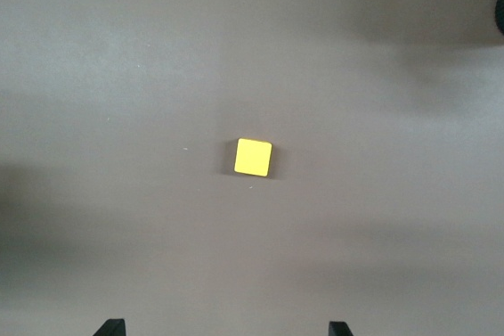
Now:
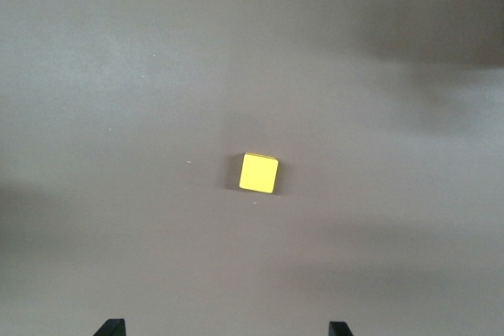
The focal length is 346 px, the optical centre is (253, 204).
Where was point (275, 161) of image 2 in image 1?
[269, 145]
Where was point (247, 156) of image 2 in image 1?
[241, 141]
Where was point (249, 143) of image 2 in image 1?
[244, 128]
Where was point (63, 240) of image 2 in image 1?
[66, 228]
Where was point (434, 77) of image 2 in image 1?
[424, 57]
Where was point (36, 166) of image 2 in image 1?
[38, 157]
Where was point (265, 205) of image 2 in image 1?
[261, 189]
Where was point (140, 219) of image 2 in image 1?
[139, 206]
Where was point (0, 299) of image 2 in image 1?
[8, 287]
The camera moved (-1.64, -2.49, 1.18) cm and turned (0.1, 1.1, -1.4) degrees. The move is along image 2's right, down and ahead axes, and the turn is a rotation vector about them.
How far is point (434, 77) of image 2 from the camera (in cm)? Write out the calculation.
In image 1: (424, 57)
Lens distortion: small
With the camera's turn undone = (424, 57) rotated by (-0.1, -1.1, 1.4) degrees = (419, 63)
Shift in x = 419 − 434 = -15 px
Pixels from centre = 419 − 253 = 166 px
Depth = (focal length × move right − pixels from centre × move ahead) ÷ shift = (346 × (-1.64) − 166 × 1.18) ÷ (-15) = (-567.44 − 195.88) ÷ (-15) = -763.32 ÷ (-15) = 50.9 cm
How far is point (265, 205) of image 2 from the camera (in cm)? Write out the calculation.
In image 1: (261, 189)
Lens distortion: small
With the camera's turn undone = (261, 189) rotated by (-0.1, -1.1, 1.4) degrees = (255, 190)
Shift in y = 190 − 205 = -15 px
Pixels from centre = 190 − 204 = -14 px
Depth = (focal length × move down − pixels from centre × move ahead) ÷ shift = (346 × (-2.49) − (-14) × 1.18) ÷ (-15) = (-861.54 − (-16.52)) ÷ (-15) = -845.02 ÷ (-15) = 56.3 cm
